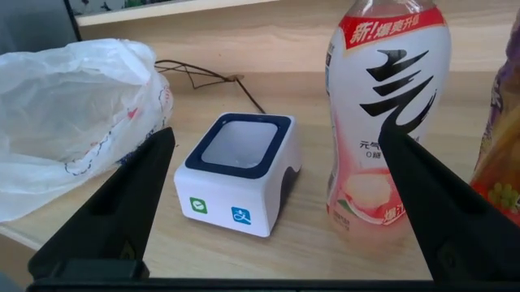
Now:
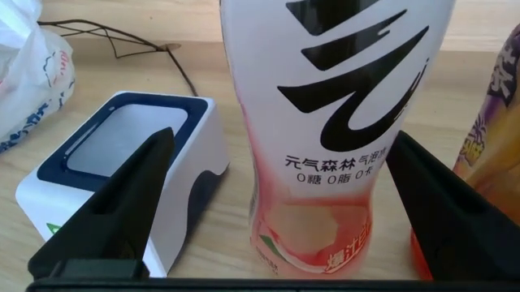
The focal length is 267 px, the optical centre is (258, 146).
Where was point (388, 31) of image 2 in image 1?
[413, 78]
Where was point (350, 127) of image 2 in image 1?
[397, 124]
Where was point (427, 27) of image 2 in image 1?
[432, 76]
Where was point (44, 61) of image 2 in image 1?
[159, 93]
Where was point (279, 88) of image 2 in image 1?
[360, 104]
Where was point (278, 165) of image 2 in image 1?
[354, 148]
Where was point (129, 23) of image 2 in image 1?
[203, 60]
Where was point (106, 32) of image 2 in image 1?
[185, 68]
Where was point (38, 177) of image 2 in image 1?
[187, 166]
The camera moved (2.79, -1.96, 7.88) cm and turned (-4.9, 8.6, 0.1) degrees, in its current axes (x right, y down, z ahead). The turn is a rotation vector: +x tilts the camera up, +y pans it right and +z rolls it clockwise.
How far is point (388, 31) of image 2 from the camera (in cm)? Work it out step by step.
Same point in image 1: (413, 78)
Lens distortion: small
Without the rotation = (413, 78) rotated by (4.9, -8.6, -0.1) degrees = (366, 59)
Disparity in y = 59 - 31 = 28 px
Pixels from centre = 59 - 146 = -87 px
Depth = (focal length * move down - pixels from centre * move ahead) / disparity = (267 * (-1.96) - (-87) * 7.88) / 28 = (-523.32 - (-685.56)) / 28 = 162.24 / 28 = 5.8 cm
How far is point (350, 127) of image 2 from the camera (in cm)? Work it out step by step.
Same point in image 1: (397, 124)
Lens distortion: small
Without the rotation = (397, 124) rotated by (4.9, -8.6, -0.1) degrees = (350, 103)
Disparity in y = 103 - 127 = -24 px
Pixels from centre = 103 - 146 = -43 px
Depth = (focal length * move down - pixels from centre * move ahead) / disparity = (267 * (-1.96) - (-43) * 7.88) / (-24) = (-523.32 - (-338.84)) / (-24) = -184.48 / (-24) = 7.7 cm
